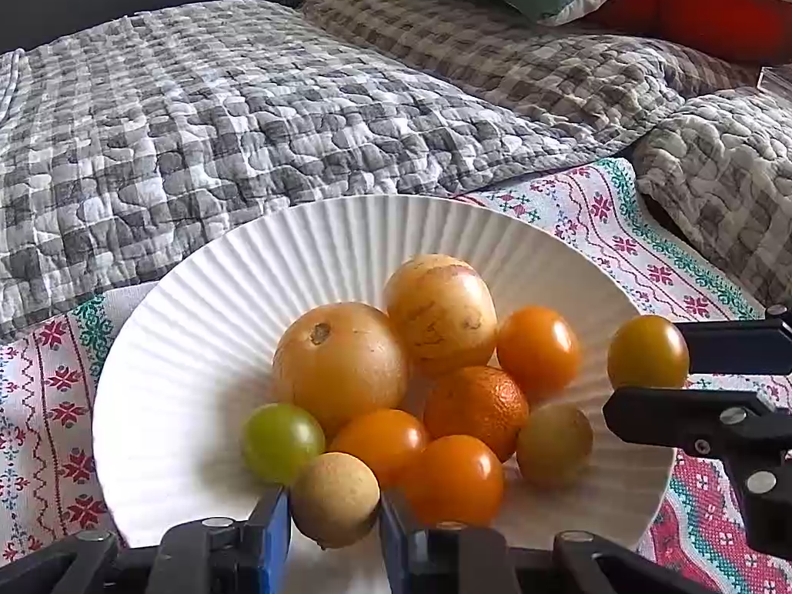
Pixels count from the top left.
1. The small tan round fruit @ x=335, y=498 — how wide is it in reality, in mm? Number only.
23
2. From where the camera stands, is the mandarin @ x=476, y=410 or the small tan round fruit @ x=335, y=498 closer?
small tan round fruit
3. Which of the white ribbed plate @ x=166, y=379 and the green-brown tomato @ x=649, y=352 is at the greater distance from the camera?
white ribbed plate
